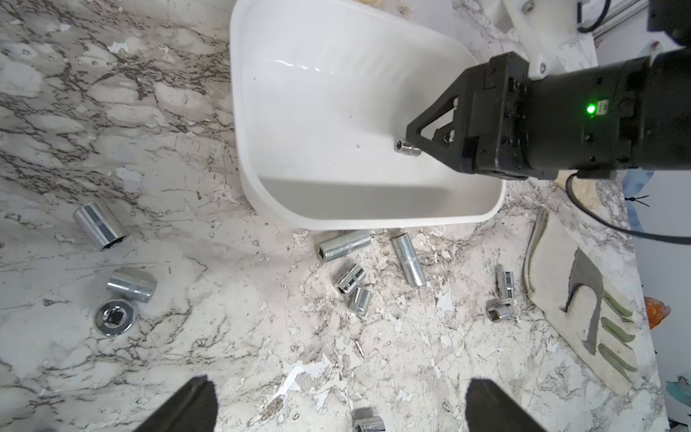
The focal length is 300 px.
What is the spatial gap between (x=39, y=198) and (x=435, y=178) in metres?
0.328

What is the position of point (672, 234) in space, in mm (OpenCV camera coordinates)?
(595, 31, 559)

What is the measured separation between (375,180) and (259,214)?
11.8 cm

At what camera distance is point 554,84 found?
0.173 m

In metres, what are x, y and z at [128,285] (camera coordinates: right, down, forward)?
(-0.133, 0.040, 0.179)

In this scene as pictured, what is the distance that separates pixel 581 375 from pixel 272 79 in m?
0.511

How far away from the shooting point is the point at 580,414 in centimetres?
38.9

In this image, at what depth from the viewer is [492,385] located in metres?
0.087

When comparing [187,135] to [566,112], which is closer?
[566,112]

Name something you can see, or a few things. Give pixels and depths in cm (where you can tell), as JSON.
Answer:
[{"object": "small shiny socket", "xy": [407, 149]}, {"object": "white box", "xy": [259, 101], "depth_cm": 25.2}, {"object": "desktop", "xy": [45, 134], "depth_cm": 18.3}, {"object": "marble table", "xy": [23, 111], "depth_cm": 18.0}]

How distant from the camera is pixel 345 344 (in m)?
0.254

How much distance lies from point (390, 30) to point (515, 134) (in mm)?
142

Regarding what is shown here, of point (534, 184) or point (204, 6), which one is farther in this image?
point (534, 184)

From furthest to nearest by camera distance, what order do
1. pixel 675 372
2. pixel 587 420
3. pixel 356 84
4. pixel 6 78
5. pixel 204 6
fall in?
1. pixel 675 372
2. pixel 587 420
3. pixel 356 84
4. pixel 204 6
5. pixel 6 78

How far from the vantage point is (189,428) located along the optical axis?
0.265ft

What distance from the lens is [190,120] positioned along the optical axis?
225mm

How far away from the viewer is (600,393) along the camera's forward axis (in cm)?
41.9

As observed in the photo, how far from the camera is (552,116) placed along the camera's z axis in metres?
0.172
